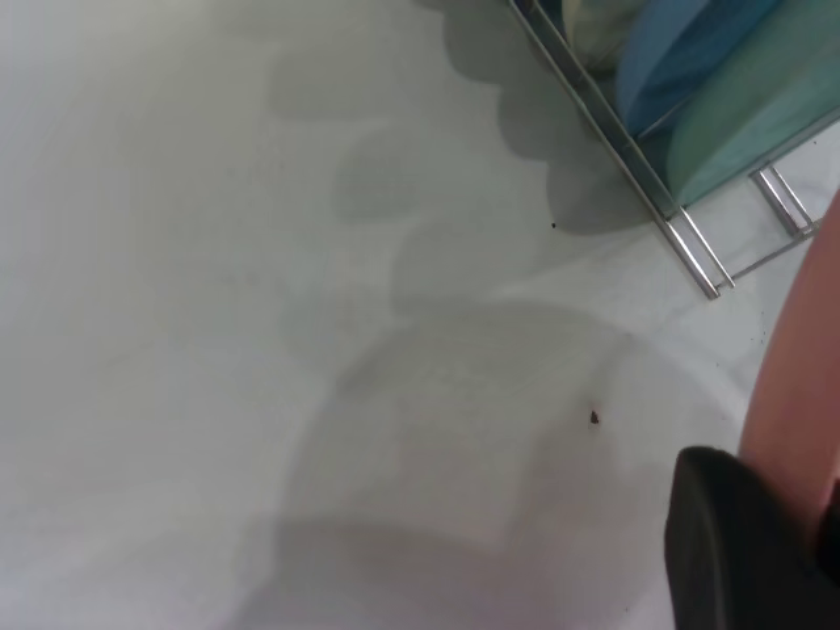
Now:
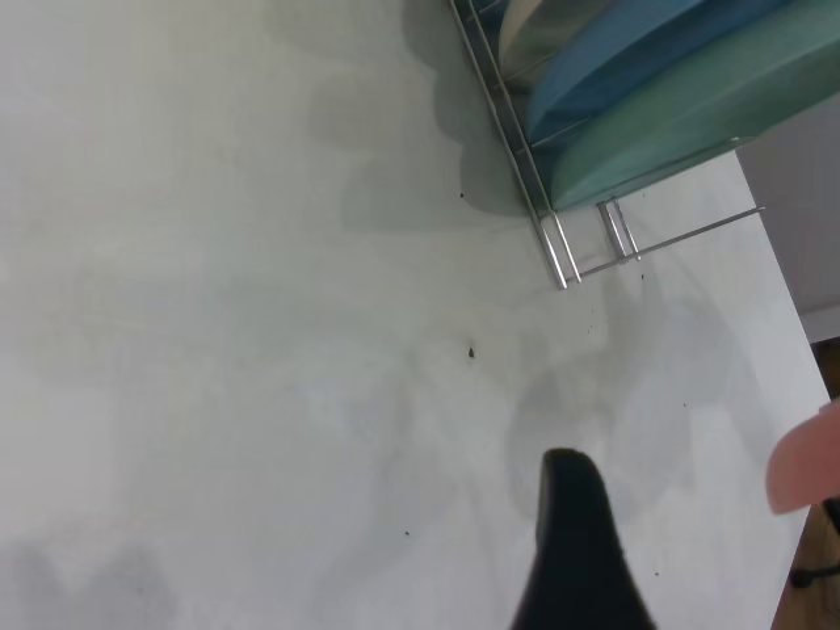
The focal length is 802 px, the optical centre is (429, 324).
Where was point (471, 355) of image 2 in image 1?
[595, 420]
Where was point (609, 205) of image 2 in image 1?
[765, 172]
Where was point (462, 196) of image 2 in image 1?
[554, 225]
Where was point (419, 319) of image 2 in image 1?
[516, 395]
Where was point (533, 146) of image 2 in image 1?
[640, 136]
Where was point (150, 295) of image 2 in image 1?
[155, 470]
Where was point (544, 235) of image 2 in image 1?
[676, 239]
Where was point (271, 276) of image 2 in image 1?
[309, 399]
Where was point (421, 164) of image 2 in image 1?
[493, 202]
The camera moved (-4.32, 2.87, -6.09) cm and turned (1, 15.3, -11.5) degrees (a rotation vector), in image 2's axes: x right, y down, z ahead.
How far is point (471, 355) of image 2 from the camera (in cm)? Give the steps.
In image 1: (595, 420)
Lens distortion: small
Corrected for the turn = (595, 420) rotated by (-1, -15.3, 11.5) degrees = (357, 442)
Shift in x = 357 - 471 = -114 px
Pixels from centre = 357 - 429 = -72 px
Depth = (focal length * move right - pixels from centre * move ahead) / shift = (802 * (-4.32) - (-72) * (-6.09)) / (-114) = (-3464.64 - 438.48) / (-114) = -3903.12 / (-114) = 34.2 cm
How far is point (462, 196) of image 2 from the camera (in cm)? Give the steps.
In image 1: (554, 225)
Lens distortion: small
Corrected for the turn = (554, 225) rotated by (-1, -15.3, 11.5) degrees = (356, 245)
Shift in x = 356 - 462 = -106 px
Pixels from centre = 356 - 429 = -73 px
Depth = (focal length * move right - pixels from centre * move ahead) / shift = (802 * (-4.32) - (-73) * (-6.09)) / (-106) = (-3464.64 - 444.57) / (-106) = -3909.21 / (-106) = 36.9 cm
